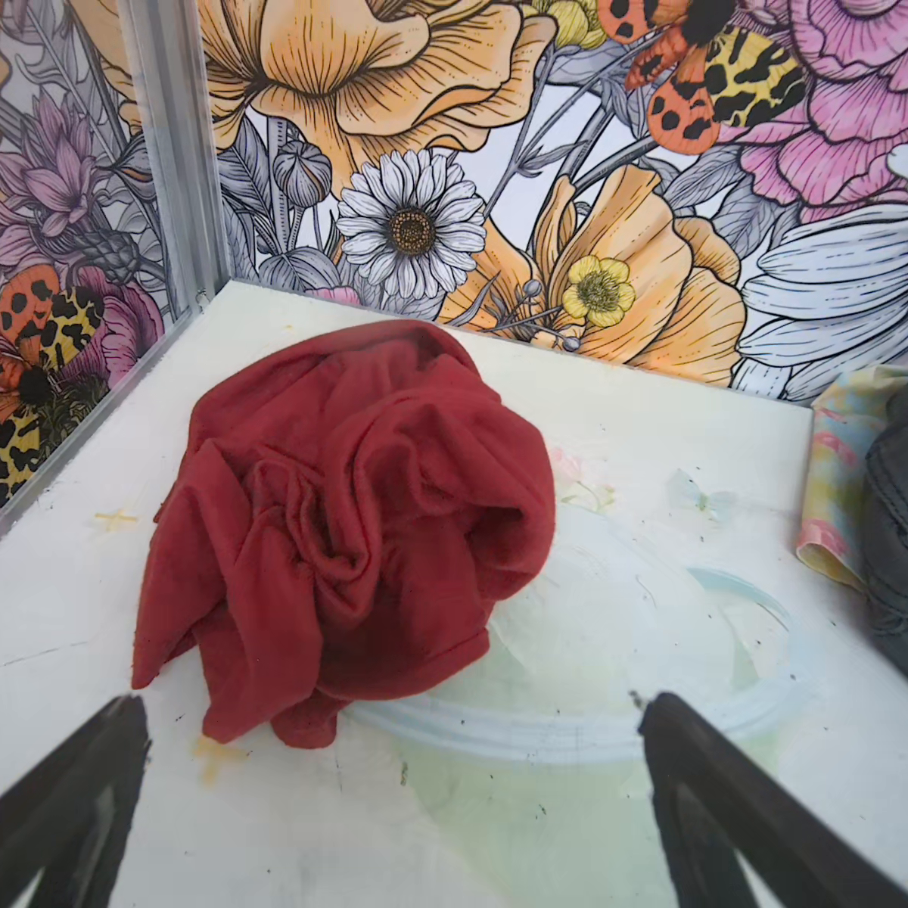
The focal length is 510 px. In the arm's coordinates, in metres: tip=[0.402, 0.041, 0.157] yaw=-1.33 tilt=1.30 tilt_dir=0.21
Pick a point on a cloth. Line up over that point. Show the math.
Cloth: at (356, 515)
Where the gripper would land: (356, 884)
Gap right in the picture ≈ -0.008 m
Gap up in the picture ≈ 0.083 m
Picture right, in the arm's axes = (cos(yaw), sin(yaw)) = (cos(-1.33), sin(-1.33)) = (0.238, -0.971)
Picture up, in the arm's axes = (-sin(yaw), cos(yaw)) = (0.971, 0.238)
Move = gap right * picture right + gap up * picture up = -0.008 * (0.238, -0.971) + 0.083 * (0.971, 0.238) = (0.079, 0.028) m
New position = tip + move = (0.402, 0.041) + (0.079, 0.028) = (0.481, 0.069) m
Distance to move = sqrt(0.079^2 + 0.028^2) = 0.084 m
Lined up before moving (within 0.02 m)? 0.084 >= 0.02, so no
